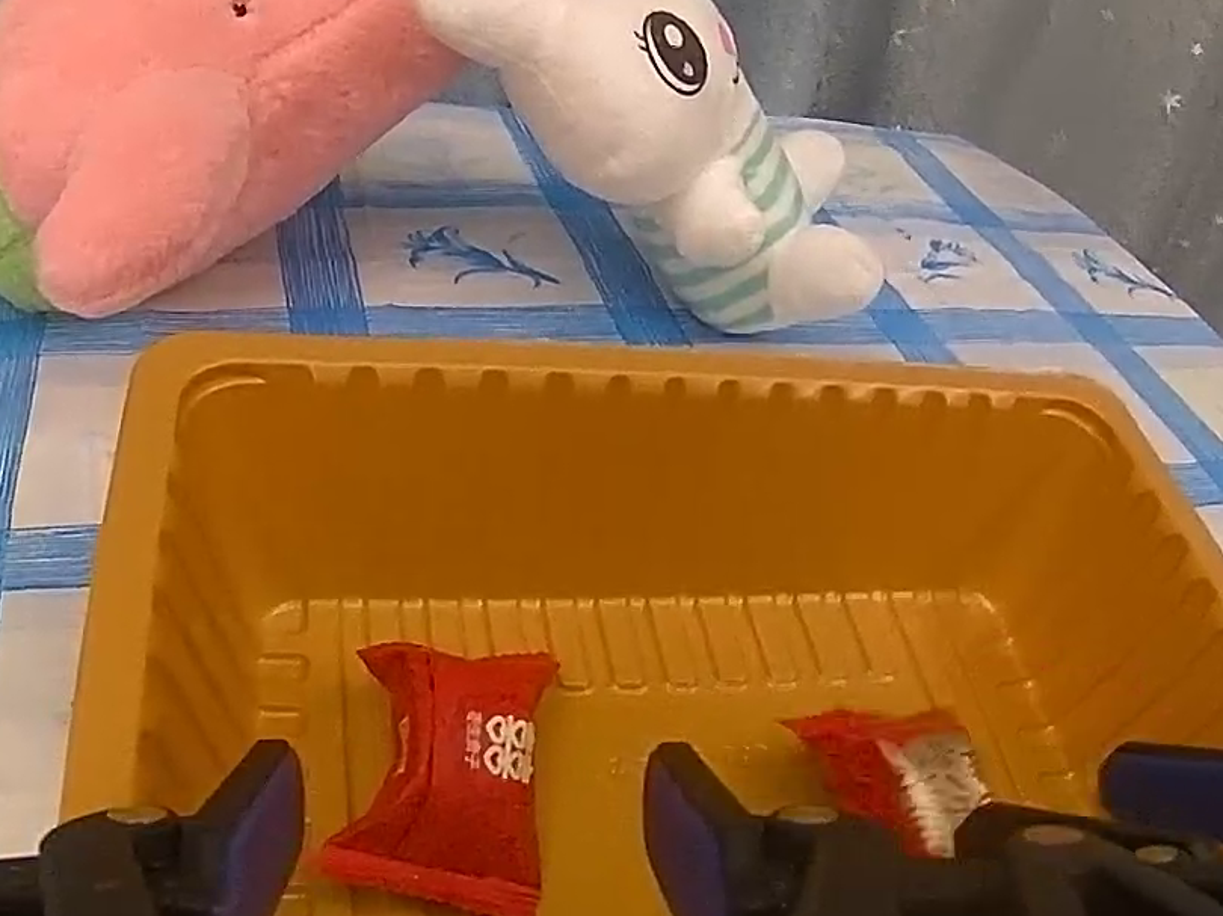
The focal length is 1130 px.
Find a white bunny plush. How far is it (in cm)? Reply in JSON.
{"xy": [612, 50], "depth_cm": 33.2}
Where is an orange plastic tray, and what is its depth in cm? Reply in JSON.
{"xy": [730, 540], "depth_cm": 30.0}
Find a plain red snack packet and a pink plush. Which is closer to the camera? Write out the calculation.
Plain red snack packet: pixel (444, 833), depth ≈ 22.9 cm
Pink plush: pixel (159, 85), depth ≈ 32.1 cm
Depths: 22.9 < 32.1
Closer: plain red snack packet
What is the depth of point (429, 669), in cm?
24.8
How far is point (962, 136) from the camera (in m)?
0.720
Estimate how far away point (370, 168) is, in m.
0.500
